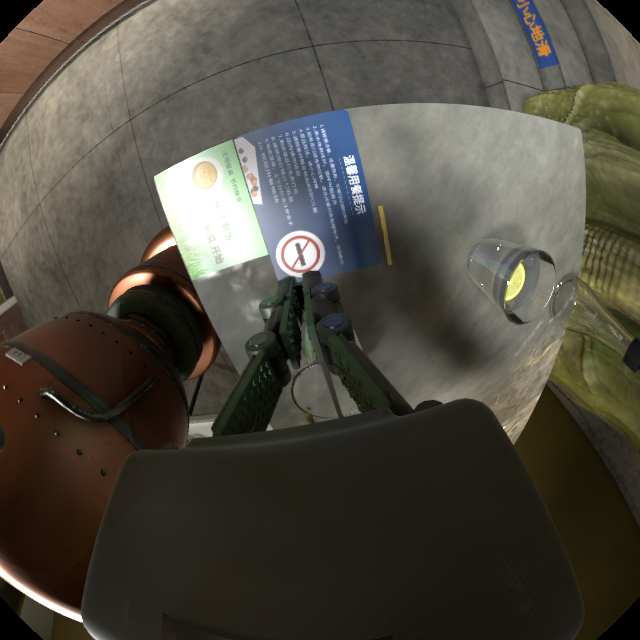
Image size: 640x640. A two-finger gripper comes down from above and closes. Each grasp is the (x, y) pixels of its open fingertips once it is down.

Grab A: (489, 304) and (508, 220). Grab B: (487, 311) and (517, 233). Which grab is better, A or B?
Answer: B

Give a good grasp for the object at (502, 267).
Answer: [[482, 303], [515, 234]]

